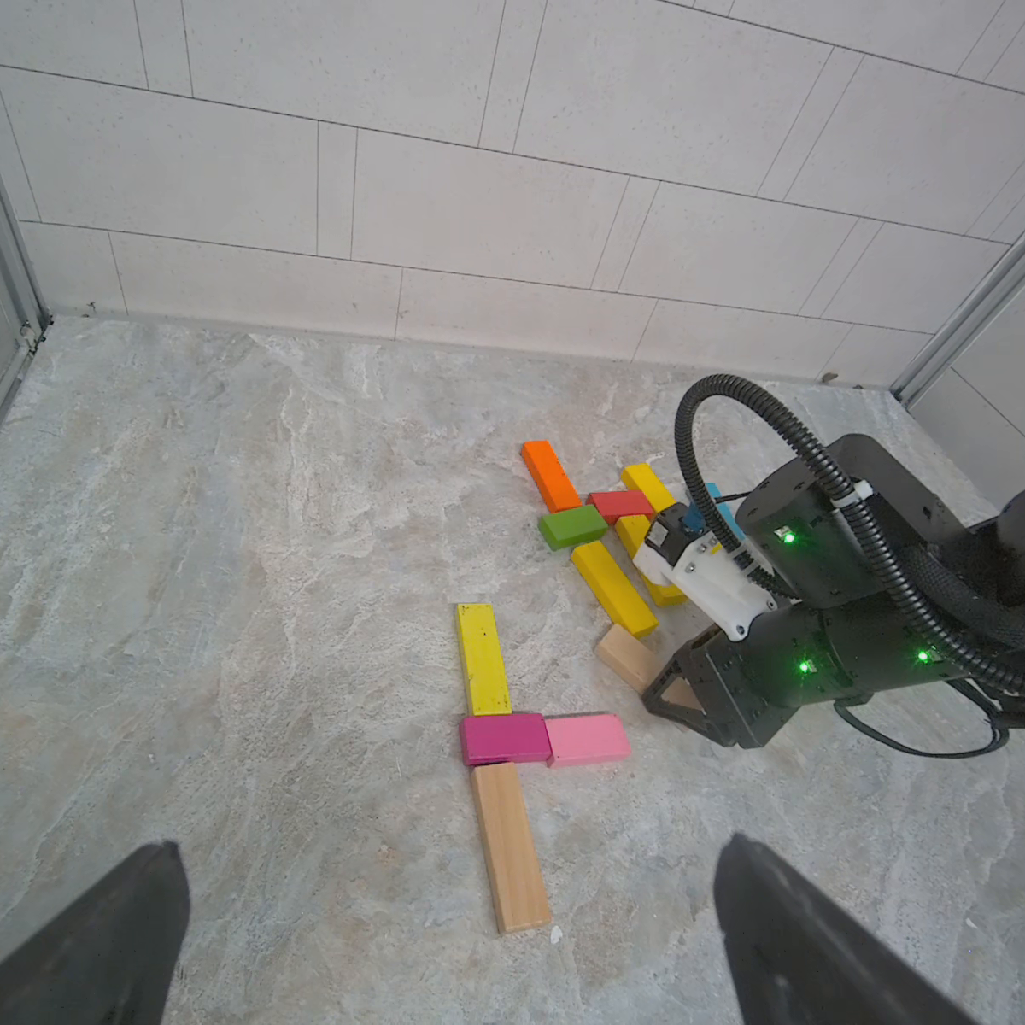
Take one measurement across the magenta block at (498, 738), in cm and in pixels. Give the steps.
Real span ~ 5.9 cm
Edge pixels: (462, 741), (548, 736)
Span in the image = sqrt((548 - 462)**2 + (741 - 736)**2) = 86 px
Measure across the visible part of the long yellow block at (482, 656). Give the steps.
Real span ~ 8.1 cm
Edge pixels: (474, 604), (492, 714)
Span in the image = sqrt((492 - 474)**2 + (714 - 604)**2) = 111 px
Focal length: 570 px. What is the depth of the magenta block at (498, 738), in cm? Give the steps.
Depth = focal length * real span / span in the image = 570 * 5.9 / 86 = 39.1 cm
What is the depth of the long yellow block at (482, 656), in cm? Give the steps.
Depth = focal length * real span / span in the image = 570 * 8.1 / 111 = 41.6 cm
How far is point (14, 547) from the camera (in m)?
0.415
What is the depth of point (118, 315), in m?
0.607
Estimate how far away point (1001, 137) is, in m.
0.610
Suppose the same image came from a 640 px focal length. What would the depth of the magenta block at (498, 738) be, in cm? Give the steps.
Depth = focal length * real span / span in the image = 640 * 5.9 / 86 = 43.9 cm
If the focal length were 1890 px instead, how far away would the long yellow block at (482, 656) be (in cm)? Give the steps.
Depth = focal length * real span / span in the image = 1890 * 8.1 / 111 = 137.9 cm
